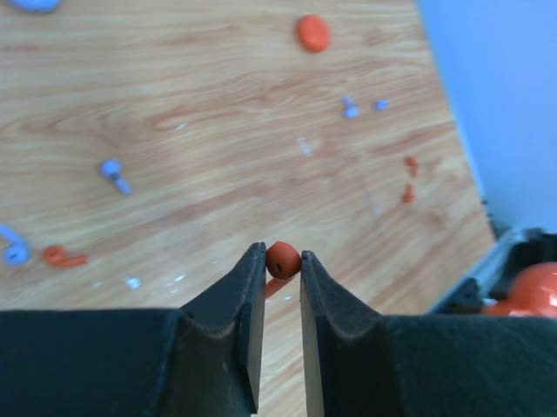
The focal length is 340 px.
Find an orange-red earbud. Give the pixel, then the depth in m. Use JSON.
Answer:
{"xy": [283, 257], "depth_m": 0.135}

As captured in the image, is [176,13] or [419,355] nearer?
[419,355]

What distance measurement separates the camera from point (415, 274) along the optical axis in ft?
1.696

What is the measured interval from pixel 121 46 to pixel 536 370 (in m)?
0.384

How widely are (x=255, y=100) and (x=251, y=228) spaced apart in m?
0.153

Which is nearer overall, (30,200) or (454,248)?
(30,200)

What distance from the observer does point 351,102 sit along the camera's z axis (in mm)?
481

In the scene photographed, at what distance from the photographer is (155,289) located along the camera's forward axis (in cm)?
31.0

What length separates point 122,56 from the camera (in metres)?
0.322

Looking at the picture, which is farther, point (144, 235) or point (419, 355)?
point (144, 235)

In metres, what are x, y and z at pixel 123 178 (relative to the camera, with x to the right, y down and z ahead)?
(-0.146, -0.030, 0.308)

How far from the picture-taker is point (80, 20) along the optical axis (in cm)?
30.6

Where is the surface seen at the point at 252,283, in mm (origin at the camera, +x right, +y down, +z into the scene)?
(-9, 21, 99)

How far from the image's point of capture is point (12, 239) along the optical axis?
25.5 cm

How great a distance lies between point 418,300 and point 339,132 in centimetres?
27.8

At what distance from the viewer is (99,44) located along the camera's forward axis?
1.025ft

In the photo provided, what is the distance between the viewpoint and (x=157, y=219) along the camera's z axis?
0.320 metres

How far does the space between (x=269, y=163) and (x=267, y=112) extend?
0.209 ft
